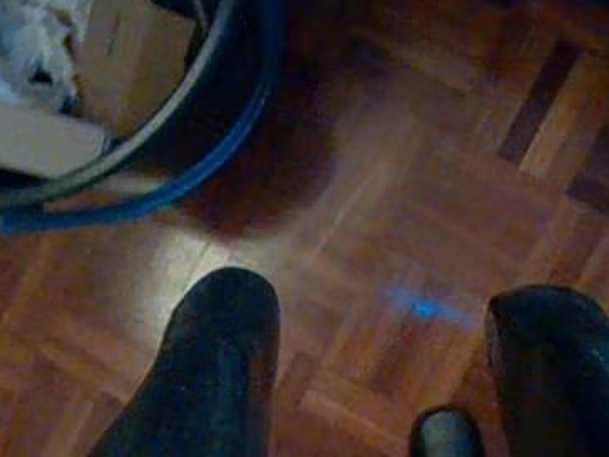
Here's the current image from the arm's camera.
I need to know: is the bin at 233,34 over 60 centimeters from the camera? Return a boolean. Don't guess: give 'can't see it' if it isn't shown. False
